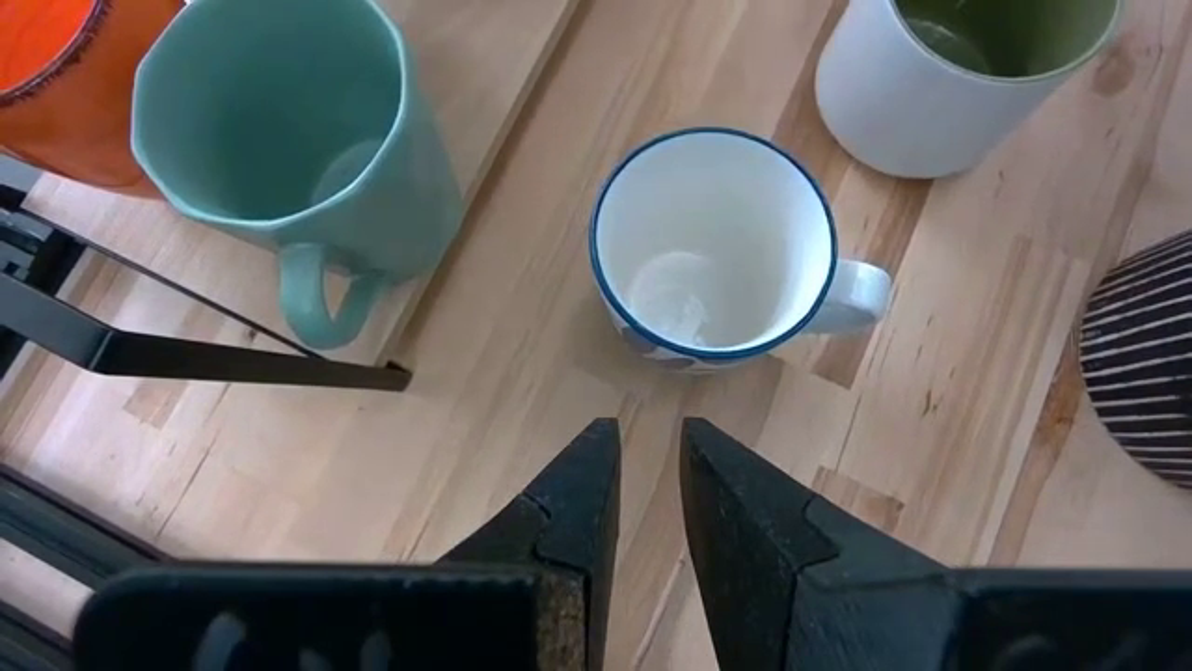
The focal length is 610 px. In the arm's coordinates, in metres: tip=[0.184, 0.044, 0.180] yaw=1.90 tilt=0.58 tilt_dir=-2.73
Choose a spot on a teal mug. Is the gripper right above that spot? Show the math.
Teal mug: pixel (287, 142)
Going straight down, the gripper lands at: (644, 469)
Error right in the image ≈ -0.142 m
Error up in the image ≈ 0.128 m
Image right, in the arm's axes = (cos(yaw), sin(yaw)) = (cos(1.90), sin(1.90)) = (-0.323, 0.946)
Image up, in the arm's axes = (-sin(yaw), cos(yaw)) = (-0.946, -0.323)
Move = error right × image right + error up × image up = -0.142 × (-0.323, 0.946) + 0.128 × (-0.946, -0.323) = (-0.075, -0.176) m
Target = tip + move = (0.184, 0.044) + (-0.075, -0.176) = (0.109, -0.132) m
Distance to move = √((-0.075)² + (-0.176)²) = 0.191 m
Lined up (within 0.02 m)? 0.191 ≥ 0.02, so no
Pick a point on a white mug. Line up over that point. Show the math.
White mug: pixel (921, 109)
Going straight down, the gripper lands at: (644, 469)
Error right in the image ≈ 0.122 m
Error up in the image ≈ 0.149 m
Image right, in the arm's axes = (cos(yaw), sin(yaw)) = (cos(1.90), sin(1.90)) = (-0.323, 0.946)
Image up, in the arm's axes = (-sin(yaw), cos(yaw)) = (-0.946, -0.323)
Move = error right × image right + error up × image up = 0.122 × (-0.323, 0.946) + 0.149 × (-0.946, -0.323) = (-0.180, 0.067) m
Target = tip + move = (0.184, 0.044) + (-0.180, 0.067) = (0.004, 0.111) m
Distance to move = √((-0.180)² + 0.067²) = 0.192 m
Lined up to begin with (within 0.02 m)? 0.192 ≥ 0.02, so no
